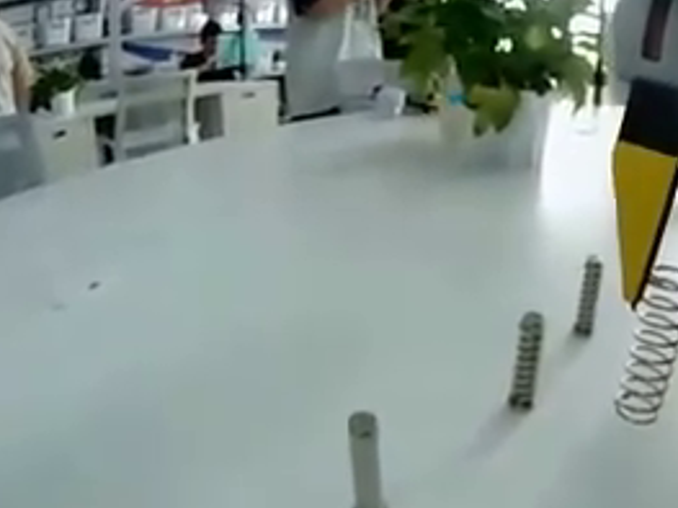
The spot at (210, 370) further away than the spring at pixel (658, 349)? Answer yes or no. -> Yes.
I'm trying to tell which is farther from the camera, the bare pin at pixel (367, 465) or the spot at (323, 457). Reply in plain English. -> Between the bare pin at pixel (367, 465) and the spot at (323, 457), the one lying at greater depth is the spot at (323, 457).
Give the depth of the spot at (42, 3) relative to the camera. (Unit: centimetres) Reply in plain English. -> The spot at (42, 3) has a depth from the camera of 371.8 centimetres.
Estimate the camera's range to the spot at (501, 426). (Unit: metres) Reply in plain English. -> In this image, the depth of the spot at (501, 426) is roughly 0.272 metres.
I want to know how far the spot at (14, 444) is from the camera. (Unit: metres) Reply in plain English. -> The distance from the camera to the spot at (14, 444) is 0.280 metres.
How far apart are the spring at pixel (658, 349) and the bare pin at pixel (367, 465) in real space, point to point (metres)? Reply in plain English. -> The Euclidean distance from the spring at pixel (658, 349) to the bare pin at pixel (367, 465) measures 0.120 metres.
